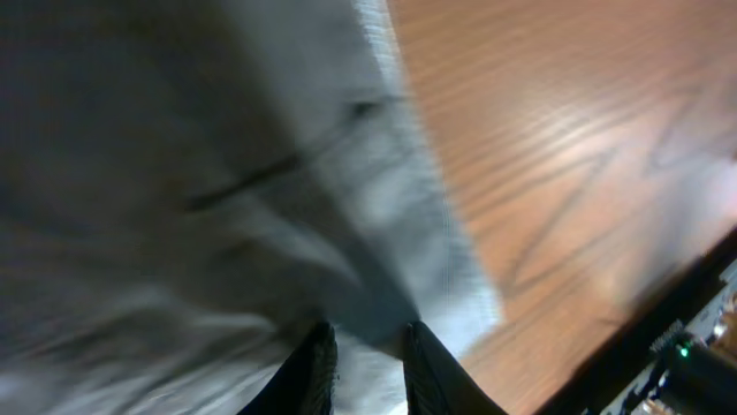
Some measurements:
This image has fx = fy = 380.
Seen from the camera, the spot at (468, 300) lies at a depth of 0.196 m.
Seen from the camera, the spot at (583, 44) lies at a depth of 0.170 m.
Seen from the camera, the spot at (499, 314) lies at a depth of 0.215 m.
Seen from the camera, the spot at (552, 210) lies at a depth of 0.205 m.
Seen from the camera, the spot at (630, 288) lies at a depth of 0.304 m.
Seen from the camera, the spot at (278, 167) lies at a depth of 0.133 m.
